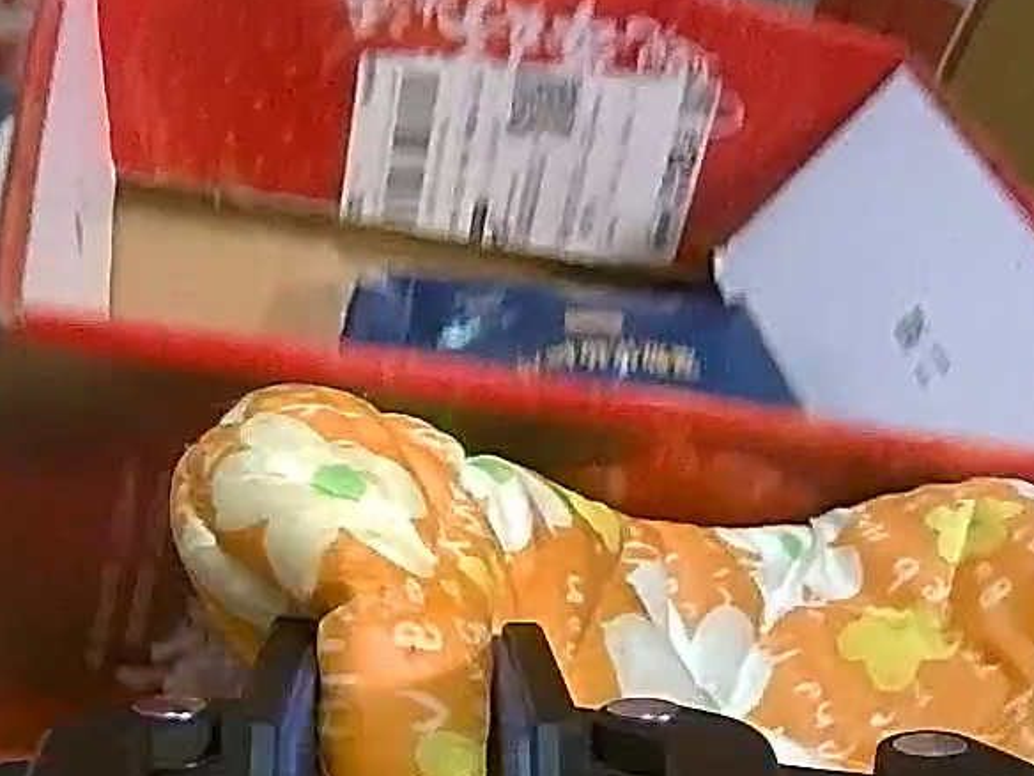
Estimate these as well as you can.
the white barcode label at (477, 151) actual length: 12.9 cm
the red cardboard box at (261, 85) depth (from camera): 43.3 cm
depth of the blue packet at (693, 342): 40.5 cm
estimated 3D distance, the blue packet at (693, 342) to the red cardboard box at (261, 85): 16.4 cm
